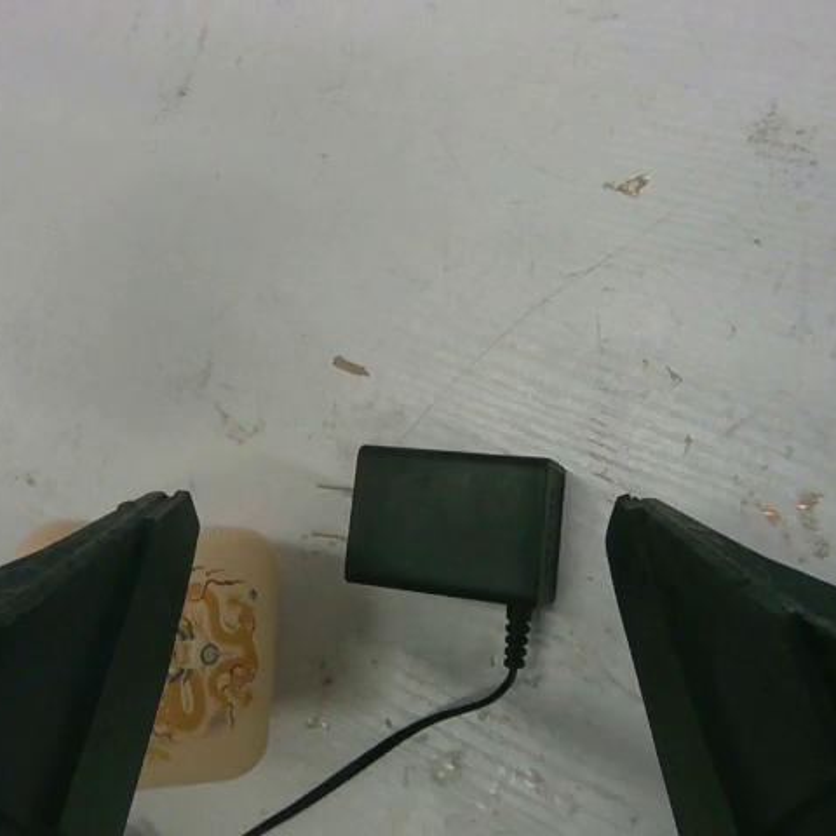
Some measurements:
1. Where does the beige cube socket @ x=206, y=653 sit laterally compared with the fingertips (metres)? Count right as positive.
-0.04
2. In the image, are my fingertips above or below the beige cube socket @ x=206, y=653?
above
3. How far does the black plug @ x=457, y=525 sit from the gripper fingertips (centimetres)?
3
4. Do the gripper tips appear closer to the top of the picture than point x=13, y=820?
yes
